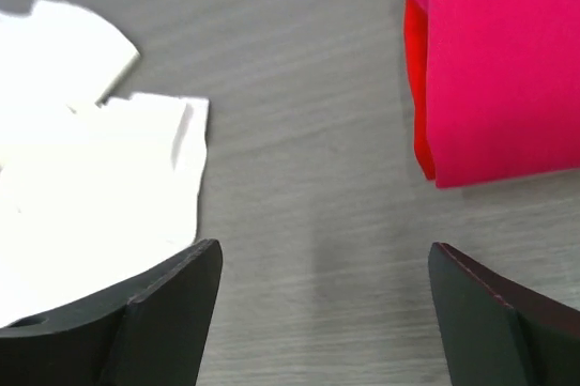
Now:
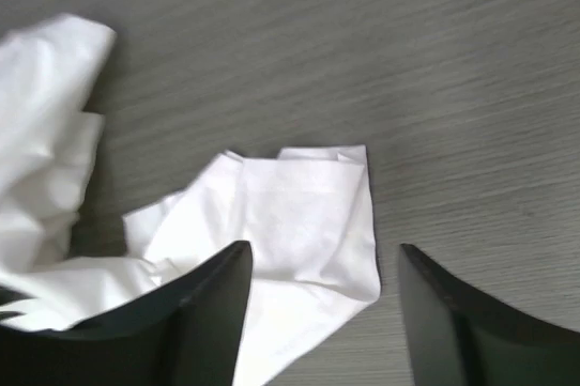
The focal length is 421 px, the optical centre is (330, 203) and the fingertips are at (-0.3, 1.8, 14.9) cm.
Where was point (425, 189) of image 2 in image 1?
[247, 131]
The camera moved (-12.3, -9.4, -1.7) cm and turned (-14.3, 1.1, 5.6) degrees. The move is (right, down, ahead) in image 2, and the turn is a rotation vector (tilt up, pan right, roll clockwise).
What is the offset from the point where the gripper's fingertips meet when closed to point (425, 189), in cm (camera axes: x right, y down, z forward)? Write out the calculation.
Match in image 1: (247, 131)
Lens distortion: small
With the camera's turn undone = (247, 131) rotated by (14.3, -1.1, -5.6) degrees = (219, 25)
Shift in x = 219 - 425 = -206 px
Pixels from centre = 219 - 330 = -111 px
Depth = (focal length * move right - pixels from centre * move ahead) / shift = (421 * (-12.3) - (-111) * (-1.7)) / (-206) = (-5178.3 - 188.7) / (-206) = -5367 / (-206) = 26.1 cm
Right of the camera = (x - centre x) * depth / focal length = (425 - 330) * 26.1 / 421 = 5.9 cm
Down from the camera = (y - centre y) * depth / focal length = (189 - 203) * 26.1 / 421 = -0.9 cm
From the fingertips = (right, down, depth) - fingertips = (5.9, -0.9, 26.1) - (-0.3, 1.8, 14.9) = (6.2, -2.7, 11.2) cm
Would the fingertips close on that exact spot? no
